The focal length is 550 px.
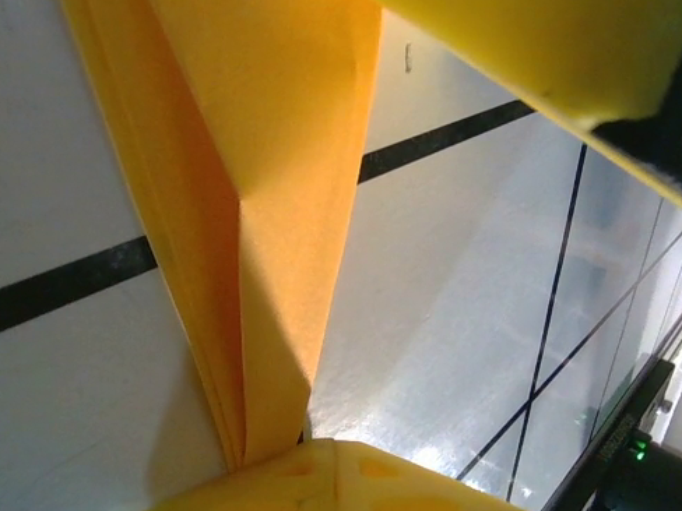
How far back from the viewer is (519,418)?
0.177 metres

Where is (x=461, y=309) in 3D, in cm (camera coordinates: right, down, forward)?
(2.5, 1.1, 11.7)

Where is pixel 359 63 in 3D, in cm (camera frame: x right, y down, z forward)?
(0.2, -2.3, 6.7)

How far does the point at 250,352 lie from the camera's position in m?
0.070

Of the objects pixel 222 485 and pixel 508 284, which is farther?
pixel 508 284

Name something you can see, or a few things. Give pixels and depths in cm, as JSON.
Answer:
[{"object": "folded layers", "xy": [255, 138], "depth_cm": 5.9}]

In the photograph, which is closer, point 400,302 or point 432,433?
point 400,302

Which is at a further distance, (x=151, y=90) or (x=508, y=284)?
(x=508, y=284)

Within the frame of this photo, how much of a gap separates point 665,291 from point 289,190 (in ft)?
1.015

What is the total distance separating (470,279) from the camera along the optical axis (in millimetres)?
115

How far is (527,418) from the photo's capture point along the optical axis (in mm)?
184

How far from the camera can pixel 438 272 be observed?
0.104 m

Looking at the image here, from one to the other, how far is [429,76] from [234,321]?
45 millimetres

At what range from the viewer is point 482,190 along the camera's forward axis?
10.6cm

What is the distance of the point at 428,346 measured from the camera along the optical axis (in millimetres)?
111

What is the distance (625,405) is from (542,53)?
36.0cm

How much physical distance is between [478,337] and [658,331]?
27.1 centimetres

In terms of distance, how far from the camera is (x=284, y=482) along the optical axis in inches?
2.93
